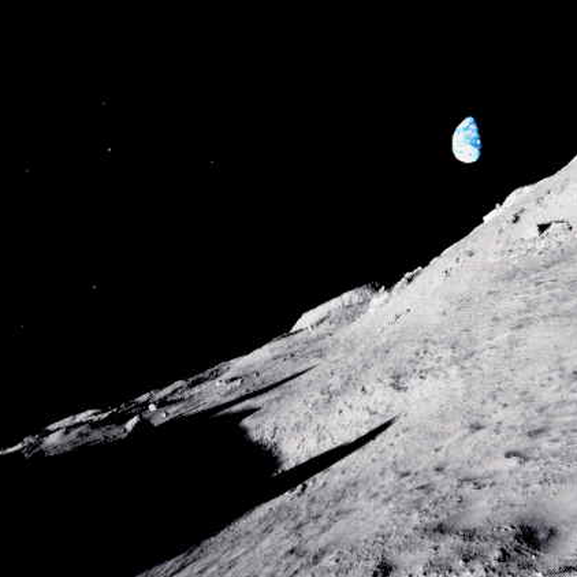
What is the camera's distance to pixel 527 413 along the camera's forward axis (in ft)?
36.4

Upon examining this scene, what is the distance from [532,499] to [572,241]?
4639 centimetres

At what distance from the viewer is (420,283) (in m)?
74.1

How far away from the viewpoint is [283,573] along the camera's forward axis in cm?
747

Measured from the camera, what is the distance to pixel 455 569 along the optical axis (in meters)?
4.58

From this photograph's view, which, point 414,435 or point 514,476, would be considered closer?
point 514,476

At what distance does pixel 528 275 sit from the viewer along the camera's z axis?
41.6 meters

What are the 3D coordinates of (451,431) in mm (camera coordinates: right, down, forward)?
(5585, 4969, 14547)

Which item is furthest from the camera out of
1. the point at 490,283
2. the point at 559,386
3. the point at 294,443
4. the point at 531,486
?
the point at 490,283

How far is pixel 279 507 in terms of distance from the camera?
18022mm

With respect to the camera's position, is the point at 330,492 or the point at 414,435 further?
the point at 414,435

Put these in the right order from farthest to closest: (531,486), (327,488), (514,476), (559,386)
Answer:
(327,488) → (559,386) → (514,476) → (531,486)

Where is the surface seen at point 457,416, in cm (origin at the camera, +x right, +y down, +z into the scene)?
(654, 505, 1654)

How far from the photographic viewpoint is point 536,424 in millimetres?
9458

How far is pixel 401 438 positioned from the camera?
18.7 m

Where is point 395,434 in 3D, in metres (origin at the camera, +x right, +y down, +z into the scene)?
(5.17, 7.14, 20.47)

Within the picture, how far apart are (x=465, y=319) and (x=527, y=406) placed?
2821 cm

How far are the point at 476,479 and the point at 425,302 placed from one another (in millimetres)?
56003

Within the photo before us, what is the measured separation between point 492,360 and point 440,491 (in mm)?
17203

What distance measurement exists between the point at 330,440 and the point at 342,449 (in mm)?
3663

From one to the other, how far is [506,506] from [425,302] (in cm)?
5798

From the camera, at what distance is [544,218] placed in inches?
2150

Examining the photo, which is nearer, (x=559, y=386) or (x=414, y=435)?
(x=559, y=386)
